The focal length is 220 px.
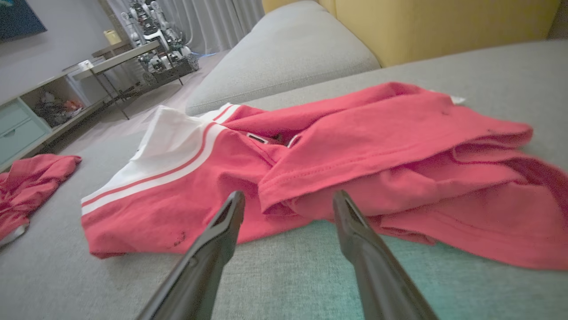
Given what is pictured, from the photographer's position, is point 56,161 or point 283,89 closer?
point 56,161

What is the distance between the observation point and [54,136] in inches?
69.47

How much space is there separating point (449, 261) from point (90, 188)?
1.287 feet

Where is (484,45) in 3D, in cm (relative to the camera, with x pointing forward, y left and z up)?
(42.3, -40.6, 26.9)

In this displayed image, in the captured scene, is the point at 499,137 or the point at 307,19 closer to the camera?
the point at 499,137

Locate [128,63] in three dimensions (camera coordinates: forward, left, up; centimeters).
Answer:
(285.4, 208.2, 152.2)

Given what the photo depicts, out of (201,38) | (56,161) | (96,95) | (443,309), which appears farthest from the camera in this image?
(201,38)

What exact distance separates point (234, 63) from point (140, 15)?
2.480 meters

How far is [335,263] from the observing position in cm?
13.5

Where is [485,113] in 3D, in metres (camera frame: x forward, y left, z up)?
(0.192, -0.181, 0.058)

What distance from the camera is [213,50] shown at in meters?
3.453

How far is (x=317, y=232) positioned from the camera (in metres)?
0.151

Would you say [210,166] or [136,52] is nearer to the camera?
[210,166]

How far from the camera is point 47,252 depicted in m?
0.217

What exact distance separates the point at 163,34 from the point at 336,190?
3.167 meters

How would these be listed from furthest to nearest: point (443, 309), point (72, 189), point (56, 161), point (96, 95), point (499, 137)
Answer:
point (96, 95), point (56, 161), point (72, 189), point (499, 137), point (443, 309)

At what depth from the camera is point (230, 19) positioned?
10.382 feet

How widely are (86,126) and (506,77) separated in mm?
3048

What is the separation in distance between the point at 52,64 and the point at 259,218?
322.6 cm

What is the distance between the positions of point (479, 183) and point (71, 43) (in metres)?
3.585

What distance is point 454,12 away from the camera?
1.287 ft

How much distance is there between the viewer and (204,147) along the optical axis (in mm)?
179

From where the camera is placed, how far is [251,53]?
0.730 metres
